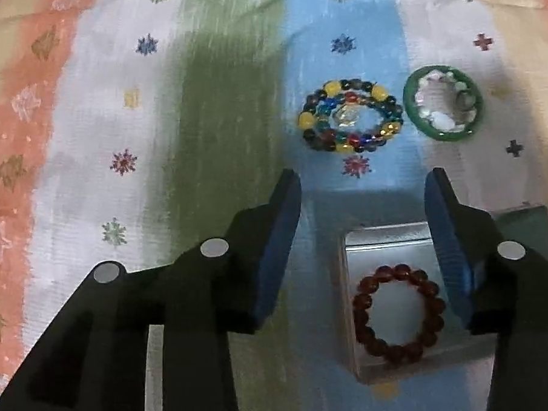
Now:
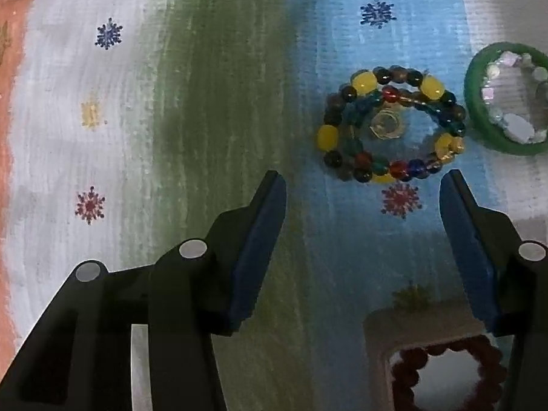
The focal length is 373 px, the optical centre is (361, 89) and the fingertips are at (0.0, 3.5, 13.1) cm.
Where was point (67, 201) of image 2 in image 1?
[103, 161]
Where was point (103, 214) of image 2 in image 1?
[134, 168]
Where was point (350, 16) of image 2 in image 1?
[325, 45]
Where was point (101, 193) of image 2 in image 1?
[134, 154]
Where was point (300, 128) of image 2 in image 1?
[287, 114]
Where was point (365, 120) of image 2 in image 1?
[332, 111]
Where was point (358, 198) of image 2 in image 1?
[326, 162]
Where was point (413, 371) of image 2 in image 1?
[367, 296]
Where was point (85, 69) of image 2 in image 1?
[127, 67]
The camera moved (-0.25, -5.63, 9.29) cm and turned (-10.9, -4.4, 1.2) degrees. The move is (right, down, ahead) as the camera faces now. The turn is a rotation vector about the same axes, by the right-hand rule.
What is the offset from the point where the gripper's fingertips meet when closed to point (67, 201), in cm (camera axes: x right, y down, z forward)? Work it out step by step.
Match in image 1: (103, 161)
Lens distortion: too large to triangulate
Estimated depth ≈ 16.9 cm
Right of the camera ≈ -18.2 cm
Down from the camera ≈ 7.0 cm
From the fingertips = (right, down, depth) - fingertips = (-18.2, 7.0, 16.9) - (0.0, 3.5, 13.1) = (-18.2, 3.5, 3.8) cm
Is that point where the fingertips would close? no
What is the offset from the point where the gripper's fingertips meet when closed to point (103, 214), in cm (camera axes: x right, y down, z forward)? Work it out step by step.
Match in image 1: (134, 168)
Lens distortion: too large to triangulate
Estimated depth ≈ 17.0 cm
Right of the camera ≈ -15.1 cm
Down from the camera ≈ 7.3 cm
From the fingertips = (right, down, depth) - fingertips = (-15.1, 7.3, 17.0) - (0.0, 3.5, 13.1) = (-15.1, 3.8, 3.9) cm
Is that point where the fingertips would close? no
